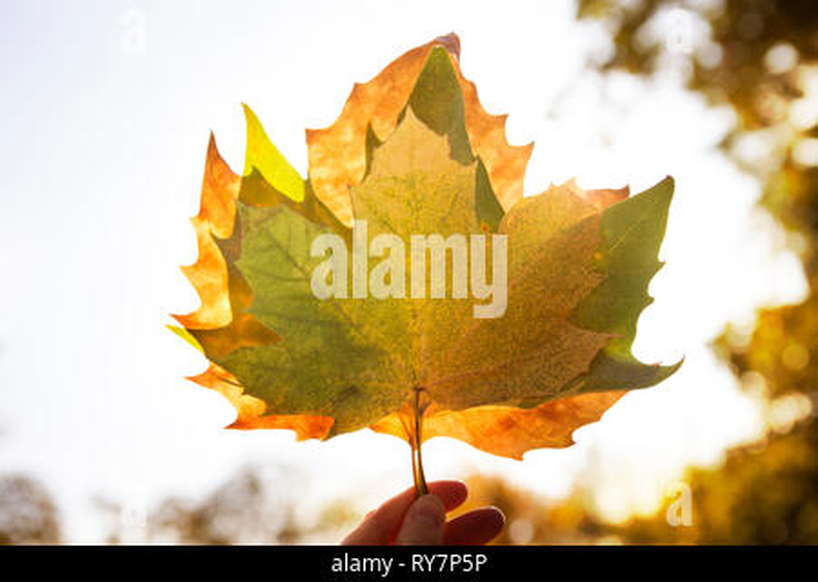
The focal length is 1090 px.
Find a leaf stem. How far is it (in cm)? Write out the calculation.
Pixel: (418, 444)
Edge pixels: (417, 388), (418, 495)
Apparent span = √((418 - 417)² + (495 - 388)²) = 107 px
Real span ≈ 4.4 cm
Depth = focal length · real span / apparent span = 1090 · 4.4 / 107 = 44.8 cm
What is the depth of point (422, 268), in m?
0.433
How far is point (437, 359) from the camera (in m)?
0.445
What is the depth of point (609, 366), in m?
0.452
